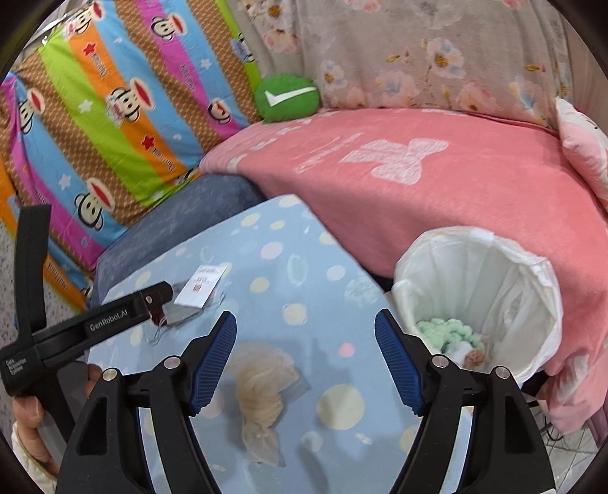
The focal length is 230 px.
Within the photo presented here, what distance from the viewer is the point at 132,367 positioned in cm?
31.9

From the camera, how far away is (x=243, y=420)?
0.728 feet

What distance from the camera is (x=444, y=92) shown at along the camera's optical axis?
64.7 centimetres

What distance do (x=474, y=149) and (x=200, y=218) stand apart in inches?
33.89

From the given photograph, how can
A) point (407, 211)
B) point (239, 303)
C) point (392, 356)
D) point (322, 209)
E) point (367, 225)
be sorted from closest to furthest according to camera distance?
1. point (392, 356)
2. point (239, 303)
3. point (407, 211)
4. point (367, 225)
5. point (322, 209)

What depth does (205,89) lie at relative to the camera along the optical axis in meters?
0.857

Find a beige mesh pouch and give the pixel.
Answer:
(260,399)

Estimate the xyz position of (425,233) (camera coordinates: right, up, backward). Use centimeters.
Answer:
(18.7, 3.4, -33.3)

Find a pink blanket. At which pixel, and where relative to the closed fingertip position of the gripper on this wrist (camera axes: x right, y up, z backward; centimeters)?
(437, 190), offset (24.1, 15.7, -24.5)

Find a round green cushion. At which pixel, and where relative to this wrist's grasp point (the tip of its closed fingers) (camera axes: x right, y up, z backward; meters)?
[287,98], offset (-0.100, 0.874, -0.927)

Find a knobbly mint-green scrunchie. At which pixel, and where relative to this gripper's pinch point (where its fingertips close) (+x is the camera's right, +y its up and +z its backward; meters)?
(442, 331), offset (0.257, -0.106, -0.245)

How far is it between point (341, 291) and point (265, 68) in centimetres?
134.5

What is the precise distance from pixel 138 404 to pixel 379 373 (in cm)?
24.2

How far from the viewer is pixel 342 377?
0.243m

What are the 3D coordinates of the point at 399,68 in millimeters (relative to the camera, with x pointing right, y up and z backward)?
(390, 773, -686)

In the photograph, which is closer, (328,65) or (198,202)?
(198,202)

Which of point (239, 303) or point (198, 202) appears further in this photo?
point (198, 202)

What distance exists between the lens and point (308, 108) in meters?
1.094

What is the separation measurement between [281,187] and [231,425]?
595 mm

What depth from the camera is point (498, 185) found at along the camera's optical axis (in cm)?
33.3

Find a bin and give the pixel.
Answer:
(532, 266)

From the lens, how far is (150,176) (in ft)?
2.787
